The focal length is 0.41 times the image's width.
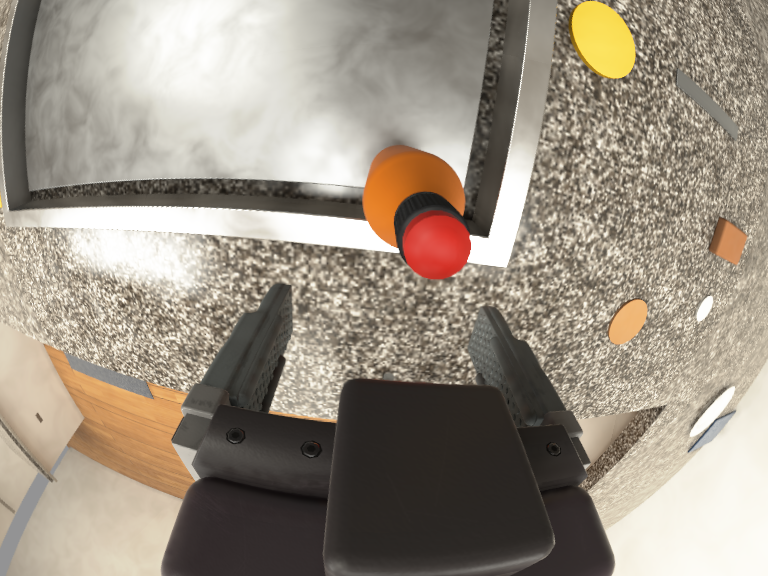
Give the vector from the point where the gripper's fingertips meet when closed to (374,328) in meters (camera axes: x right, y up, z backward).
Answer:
(-0.013, -0.037, -0.245)

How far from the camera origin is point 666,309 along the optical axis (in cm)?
40.6

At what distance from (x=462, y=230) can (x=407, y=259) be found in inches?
0.85

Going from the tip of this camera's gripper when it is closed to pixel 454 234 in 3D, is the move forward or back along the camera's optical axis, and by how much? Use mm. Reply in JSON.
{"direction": "back", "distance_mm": 57}

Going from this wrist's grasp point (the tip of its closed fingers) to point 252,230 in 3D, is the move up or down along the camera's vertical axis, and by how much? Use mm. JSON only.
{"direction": "up", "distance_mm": 71}

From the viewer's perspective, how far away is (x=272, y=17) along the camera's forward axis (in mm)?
214

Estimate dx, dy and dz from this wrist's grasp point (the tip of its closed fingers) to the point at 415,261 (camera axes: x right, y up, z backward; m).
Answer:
(0.010, 0.025, 0.052)

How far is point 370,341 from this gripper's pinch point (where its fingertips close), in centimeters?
26.2

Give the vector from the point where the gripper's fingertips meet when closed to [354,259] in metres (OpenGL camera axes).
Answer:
(-0.035, 0.049, -0.200)

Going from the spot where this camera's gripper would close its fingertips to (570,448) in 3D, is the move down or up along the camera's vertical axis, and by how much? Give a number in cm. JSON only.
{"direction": "down", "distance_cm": 2.7}

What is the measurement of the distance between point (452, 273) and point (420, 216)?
0.023m

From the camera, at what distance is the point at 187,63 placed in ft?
0.745

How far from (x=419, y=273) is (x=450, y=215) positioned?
2.3 centimetres

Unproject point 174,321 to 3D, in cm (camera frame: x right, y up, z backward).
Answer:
(-31.7, -5.1, -39.6)

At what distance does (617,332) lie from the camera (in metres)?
0.416

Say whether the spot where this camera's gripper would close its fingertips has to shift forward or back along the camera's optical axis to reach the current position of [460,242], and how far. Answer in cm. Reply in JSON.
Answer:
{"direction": "back", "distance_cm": 5.6}

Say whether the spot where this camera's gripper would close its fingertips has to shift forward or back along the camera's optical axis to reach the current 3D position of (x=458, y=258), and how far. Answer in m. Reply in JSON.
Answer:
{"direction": "back", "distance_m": 0.054}

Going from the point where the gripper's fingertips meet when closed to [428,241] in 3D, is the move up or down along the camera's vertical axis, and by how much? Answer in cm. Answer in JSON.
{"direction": "up", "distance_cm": 3.1}

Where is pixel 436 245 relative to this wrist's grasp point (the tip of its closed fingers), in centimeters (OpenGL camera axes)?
(1.7, 3.0, 5.7)

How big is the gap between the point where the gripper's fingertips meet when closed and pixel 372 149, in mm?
200
